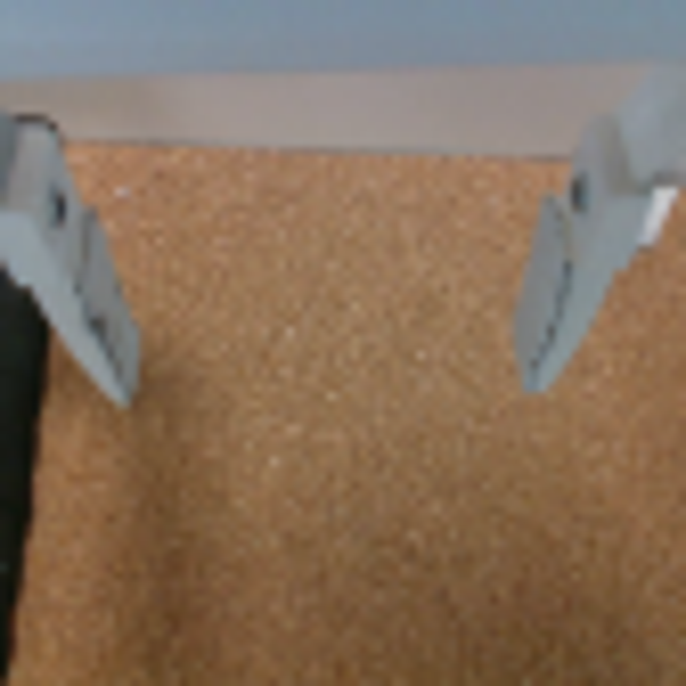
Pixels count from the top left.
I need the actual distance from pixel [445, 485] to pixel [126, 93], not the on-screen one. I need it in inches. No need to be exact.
11
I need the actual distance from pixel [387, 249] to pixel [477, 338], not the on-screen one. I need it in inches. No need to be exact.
3
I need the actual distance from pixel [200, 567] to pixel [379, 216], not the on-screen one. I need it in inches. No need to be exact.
9
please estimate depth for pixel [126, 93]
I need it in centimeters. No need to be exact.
48
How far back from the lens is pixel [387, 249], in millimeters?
473
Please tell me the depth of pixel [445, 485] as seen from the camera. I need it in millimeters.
396
